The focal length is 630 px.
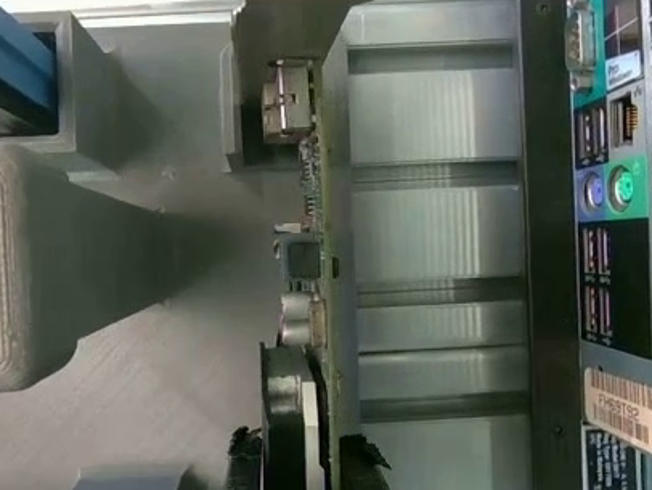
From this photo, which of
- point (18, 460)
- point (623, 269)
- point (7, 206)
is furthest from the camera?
point (18, 460)

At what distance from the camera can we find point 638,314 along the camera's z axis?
0.176 meters

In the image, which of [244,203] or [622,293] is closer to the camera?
[622,293]

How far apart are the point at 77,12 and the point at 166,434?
146 mm

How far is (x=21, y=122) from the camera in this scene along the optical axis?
0.156 metres

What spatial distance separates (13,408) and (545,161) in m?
0.191

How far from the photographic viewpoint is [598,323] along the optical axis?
0.640ft

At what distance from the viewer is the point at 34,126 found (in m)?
0.162

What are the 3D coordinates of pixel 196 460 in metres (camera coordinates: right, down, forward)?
(-0.043, 0.072, 0.207)

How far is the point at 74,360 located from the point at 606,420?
0.168 metres

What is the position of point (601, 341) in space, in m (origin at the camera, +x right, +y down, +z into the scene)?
(0.082, 0.029, 0.193)

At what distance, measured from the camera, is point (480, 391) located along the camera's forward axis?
0.721 feet

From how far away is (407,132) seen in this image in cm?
21.9

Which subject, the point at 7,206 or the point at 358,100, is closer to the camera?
the point at 7,206

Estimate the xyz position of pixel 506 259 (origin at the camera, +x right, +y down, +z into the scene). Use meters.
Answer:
(0.061, 0.005, 0.220)

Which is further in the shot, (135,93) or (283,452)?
(135,93)

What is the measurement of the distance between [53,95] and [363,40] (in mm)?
104

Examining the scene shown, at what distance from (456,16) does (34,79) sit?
139 millimetres

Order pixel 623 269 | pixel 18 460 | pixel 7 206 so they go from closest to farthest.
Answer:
pixel 7 206 → pixel 623 269 → pixel 18 460

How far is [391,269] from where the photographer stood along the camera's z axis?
0.716 feet

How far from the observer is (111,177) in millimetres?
204

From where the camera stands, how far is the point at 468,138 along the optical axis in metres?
0.220

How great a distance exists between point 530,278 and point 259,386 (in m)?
0.094
